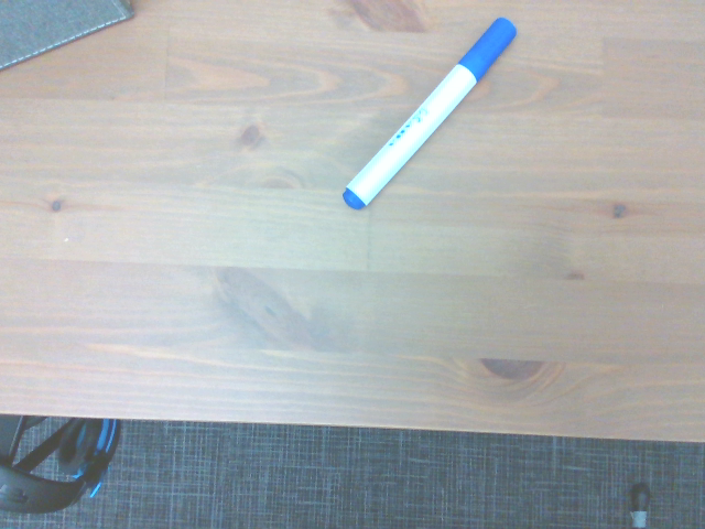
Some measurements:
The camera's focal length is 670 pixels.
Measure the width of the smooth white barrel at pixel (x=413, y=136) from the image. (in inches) 0.6 inches or so.
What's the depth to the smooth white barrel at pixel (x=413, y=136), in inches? 14.9 inches from the camera.
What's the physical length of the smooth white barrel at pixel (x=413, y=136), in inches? 5.6 inches or so.
